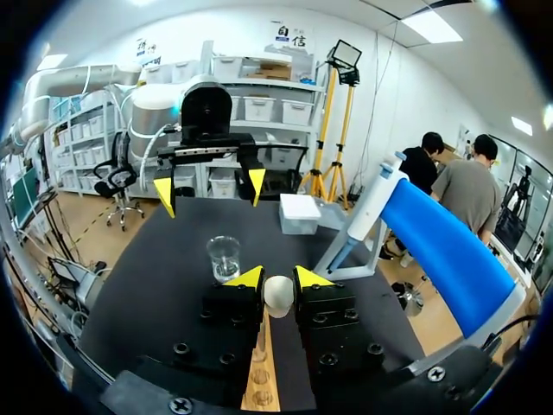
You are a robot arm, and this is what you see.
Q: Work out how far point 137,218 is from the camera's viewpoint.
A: I'd estimate 1.57 m.
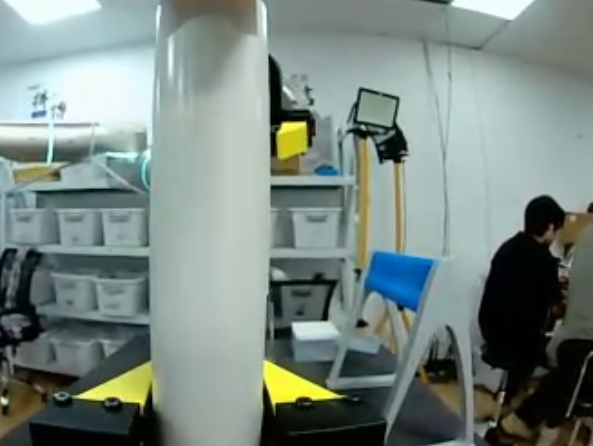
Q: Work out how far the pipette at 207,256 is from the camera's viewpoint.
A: I'd estimate 0.07 m.
